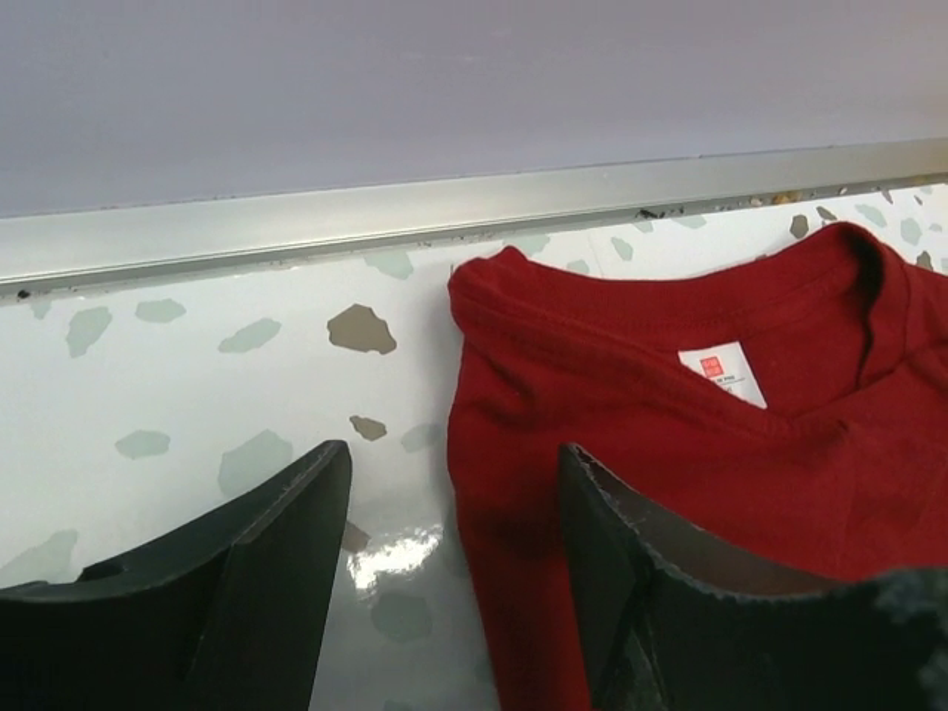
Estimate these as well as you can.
Seen from the camera, to align the gripper with the white label at (x=722, y=363), should I move the white label at (x=722, y=363) right or left?
left

If the two vertical halves of the frame changed places, would the white label at (x=722, y=363) be found to the left of the centre line?
yes

